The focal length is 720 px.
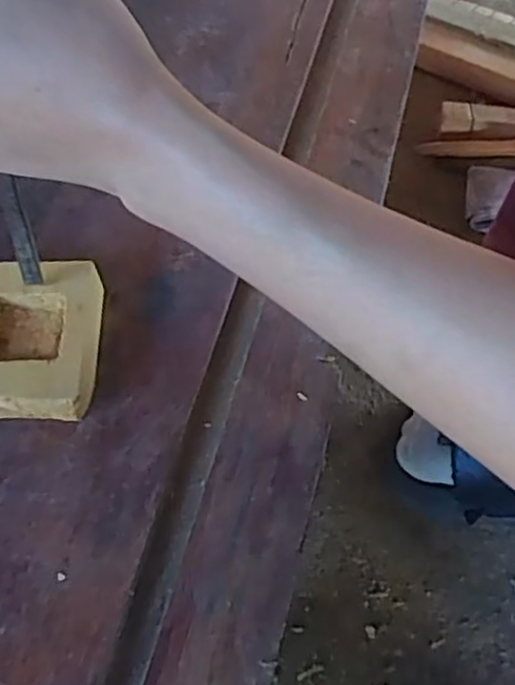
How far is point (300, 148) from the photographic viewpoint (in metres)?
0.482

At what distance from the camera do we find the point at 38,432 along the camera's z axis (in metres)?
0.379

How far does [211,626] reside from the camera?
0.330 meters

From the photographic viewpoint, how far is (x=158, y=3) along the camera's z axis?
551 millimetres

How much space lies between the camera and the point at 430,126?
2.526 ft

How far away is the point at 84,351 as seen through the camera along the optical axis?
0.374 metres

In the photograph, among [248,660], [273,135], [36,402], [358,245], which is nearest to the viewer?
[358,245]

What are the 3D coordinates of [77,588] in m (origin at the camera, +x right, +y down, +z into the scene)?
(-0.083, 0.114, 0.339)

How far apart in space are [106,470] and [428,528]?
27.9 centimetres

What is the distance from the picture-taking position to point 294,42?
0.531m

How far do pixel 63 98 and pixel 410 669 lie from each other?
16.71 inches

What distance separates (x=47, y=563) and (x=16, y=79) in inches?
8.63

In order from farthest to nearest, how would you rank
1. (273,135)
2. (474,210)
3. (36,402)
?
(474,210) → (273,135) → (36,402)

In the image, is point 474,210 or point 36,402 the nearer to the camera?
point 36,402

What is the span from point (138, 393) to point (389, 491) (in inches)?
9.72

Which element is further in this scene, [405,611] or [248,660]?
[405,611]

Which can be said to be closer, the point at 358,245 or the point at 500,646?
the point at 358,245

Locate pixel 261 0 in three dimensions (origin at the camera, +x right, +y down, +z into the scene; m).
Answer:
(0.003, -0.268, 0.561)

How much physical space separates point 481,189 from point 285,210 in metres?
0.505

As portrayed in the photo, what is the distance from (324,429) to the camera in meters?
0.377

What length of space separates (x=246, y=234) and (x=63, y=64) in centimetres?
8.0

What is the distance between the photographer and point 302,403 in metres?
0.385

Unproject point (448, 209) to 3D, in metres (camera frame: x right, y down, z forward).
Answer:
(0.180, -0.125, 0.662)
